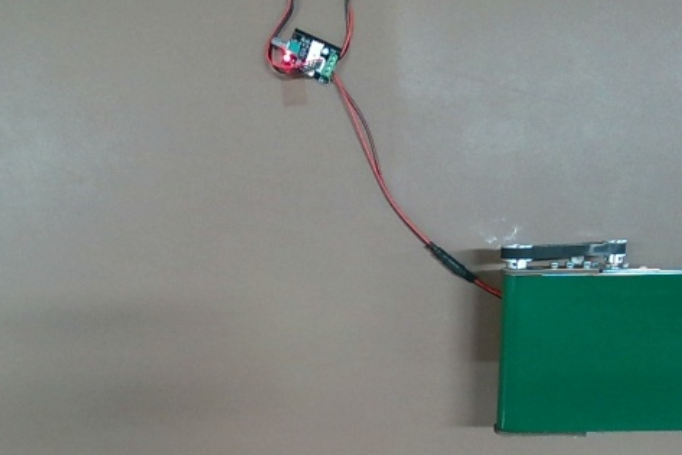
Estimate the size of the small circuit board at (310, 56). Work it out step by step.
Actual span ≈ 5.2 cm
Edge pixels: (285, 45), (335, 67)
Apparent span = √((335 − 285)² + (67 − 45)²) = 55 px
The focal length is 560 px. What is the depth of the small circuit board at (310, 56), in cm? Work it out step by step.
Depth = focal length × actual span ÷ apparent span = 560 × 5.2 ÷ 55 = 52.9 cm
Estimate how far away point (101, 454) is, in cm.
62.8
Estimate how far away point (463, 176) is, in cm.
55.0
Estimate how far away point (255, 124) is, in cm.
55.2
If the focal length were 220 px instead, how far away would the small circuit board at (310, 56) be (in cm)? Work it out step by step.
Depth = focal length × actual span ÷ apparent span = 220 × 5.2 ÷ 55 = 20.8 cm
